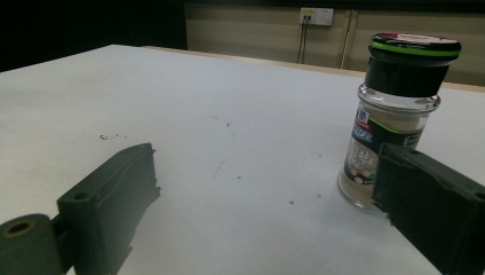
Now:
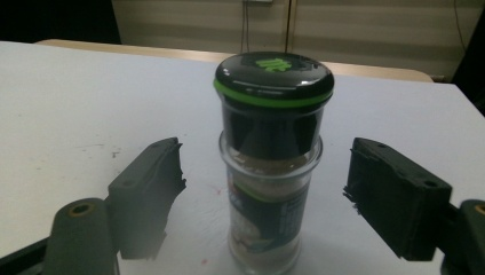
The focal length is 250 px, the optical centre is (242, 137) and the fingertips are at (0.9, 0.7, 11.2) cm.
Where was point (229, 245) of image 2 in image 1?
[338, 186]
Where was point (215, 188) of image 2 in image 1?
[317, 153]
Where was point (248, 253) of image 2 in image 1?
[362, 186]
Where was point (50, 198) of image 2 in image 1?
[188, 146]
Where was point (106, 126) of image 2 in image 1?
[216, 106]
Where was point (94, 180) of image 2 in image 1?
[218, 139]
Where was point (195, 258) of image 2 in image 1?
[310, 193]
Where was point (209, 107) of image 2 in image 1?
[294, 98]
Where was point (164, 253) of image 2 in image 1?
[285, 189]
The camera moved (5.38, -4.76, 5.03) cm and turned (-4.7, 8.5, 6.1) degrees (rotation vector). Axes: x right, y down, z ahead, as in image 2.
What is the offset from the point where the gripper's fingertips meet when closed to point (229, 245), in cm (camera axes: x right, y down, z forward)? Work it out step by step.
Match in image 1: (338, 186)
Lens distortion: small
Corrected for the turn = (338, 186) rotated by (4.7, -8.5, -6.1) degrees = (300, 155)
Parallax in y = 155 − 245 = -90 px
Pixels from centre = 155 − 137 = 18 px
Depth = (focal length × move down − pixels from centre × move ahead) / parallax = (250 × (-4.76) − 18 × 5.03) / (-90) = (-1190 − 90.54) / (-90) = -1280.54 / (-90) = 14.2 cm
Right of the camera = (x − centre x) × depth / focal length = (229 − 242) × 14.2 / 250 = -0.7 cm
Down from the camera = (y − centre y) × depth / focal length = (245 − 137) × 14.2 / 250 = 6.1 cm
From the fingertips = (right, down, depth) − fingertips = (-0.7, 6.1, 14.2) − (0.9, 0.7, 11.2) = (-1.6, 5.4, 3.0) cm
Would closing now pinch that exact spot? no
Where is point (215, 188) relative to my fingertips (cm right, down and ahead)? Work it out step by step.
Match in image 1: (317, 153)
Lens distortion: small
Corrected for the turn = (317, 153) rotated by (4.7, -8.5, -6.1) degrees = (278, 126)
Parallax in x = 278 − 215 = 63 px
Pixels from centre = 278 − 242 = 36 px
Depth = (focal length × move right − pixels from centre × move ahead) / parallax = (250 × 5.38 − 36 × 5.03) / 63 = (1345 − 181.08) / 63 = 1163.92 / 63 = 18.5 cm
Right of the camera = (x − centre x) × depth / focal length = (215 − 242) × 18.5 / 250 = -2.0 cm
Down from the camera = (y − centre y) × depth / focal length = (188 − 137) × 18.5 / 250 = 3.8 cm
From the fingertips = (right, down, depth) − fingertips = (-2.0, 3.8, 18.5) − (0.9, 0.7, 11.2) = (-2.9, 3.1, 7.3) cm
Would closing now pinch that exact spot? no
